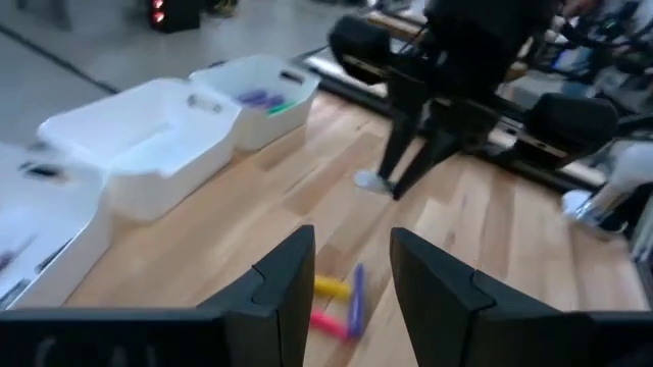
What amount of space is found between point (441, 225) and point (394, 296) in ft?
0.514

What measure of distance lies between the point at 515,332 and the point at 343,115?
65.6 centimetres

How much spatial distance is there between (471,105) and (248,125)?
0.346 m

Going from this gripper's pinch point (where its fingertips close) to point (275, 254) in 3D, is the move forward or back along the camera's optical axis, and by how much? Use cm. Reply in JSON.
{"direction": "back", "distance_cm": 2.9}

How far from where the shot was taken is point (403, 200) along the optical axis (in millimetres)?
507

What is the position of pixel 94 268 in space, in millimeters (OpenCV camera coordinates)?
(-229, 80, 320)

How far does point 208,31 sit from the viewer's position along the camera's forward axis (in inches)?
128.13

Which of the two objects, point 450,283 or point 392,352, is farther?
point 392,352

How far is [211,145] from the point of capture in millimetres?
418

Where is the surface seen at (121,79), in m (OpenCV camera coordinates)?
(-1.407, -0.732, 2.225)

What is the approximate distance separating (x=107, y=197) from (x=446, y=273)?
33.6 cm

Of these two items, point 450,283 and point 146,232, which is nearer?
point 450,283

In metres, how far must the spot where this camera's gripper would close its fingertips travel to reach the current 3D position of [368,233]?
0.332

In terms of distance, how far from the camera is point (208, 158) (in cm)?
42.2

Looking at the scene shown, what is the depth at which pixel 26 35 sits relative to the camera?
242.3 cm

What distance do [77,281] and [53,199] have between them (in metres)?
0.096

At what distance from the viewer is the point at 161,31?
2984mm

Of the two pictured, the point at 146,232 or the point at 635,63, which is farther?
the point at 635,63

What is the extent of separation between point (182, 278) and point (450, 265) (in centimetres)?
31.7

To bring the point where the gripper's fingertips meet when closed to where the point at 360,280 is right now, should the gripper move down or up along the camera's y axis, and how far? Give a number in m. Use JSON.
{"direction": "down", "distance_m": 0.087}

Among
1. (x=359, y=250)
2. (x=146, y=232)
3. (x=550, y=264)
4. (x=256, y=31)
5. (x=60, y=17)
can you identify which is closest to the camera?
(x=146, y=232)

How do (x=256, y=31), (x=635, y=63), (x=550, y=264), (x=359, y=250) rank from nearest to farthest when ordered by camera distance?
1. (x=359, y=250)
2. (x=550, y=264)
3. (x=635, y=63)
4. (x=256, y=31)

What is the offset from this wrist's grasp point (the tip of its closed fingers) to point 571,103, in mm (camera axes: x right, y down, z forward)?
(131, -67, 80)

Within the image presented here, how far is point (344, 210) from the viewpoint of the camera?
46.0cm

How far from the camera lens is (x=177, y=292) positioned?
0.319m

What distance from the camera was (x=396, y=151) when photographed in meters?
0.228

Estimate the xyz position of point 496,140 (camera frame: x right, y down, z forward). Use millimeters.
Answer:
(357, -99, 700)
